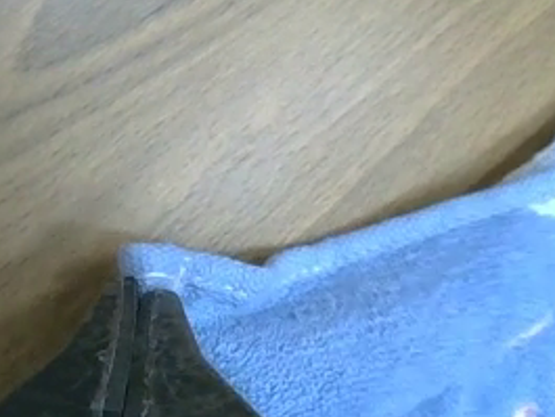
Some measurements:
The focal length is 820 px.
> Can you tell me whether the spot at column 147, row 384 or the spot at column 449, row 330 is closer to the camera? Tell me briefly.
The spot at column 147, row 384 is nearer the lens.
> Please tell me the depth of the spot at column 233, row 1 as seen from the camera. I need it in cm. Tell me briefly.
About 17.1 cm.
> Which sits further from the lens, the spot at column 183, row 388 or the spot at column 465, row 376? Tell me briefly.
It would be the spot at column 465, row 376.
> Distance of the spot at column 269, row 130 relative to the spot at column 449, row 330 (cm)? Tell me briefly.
~6.8 cm
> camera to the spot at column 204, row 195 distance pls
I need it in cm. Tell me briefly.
17.1 cm from the camera.
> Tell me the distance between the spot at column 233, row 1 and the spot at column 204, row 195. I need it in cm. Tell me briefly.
roughly 4.1 cm
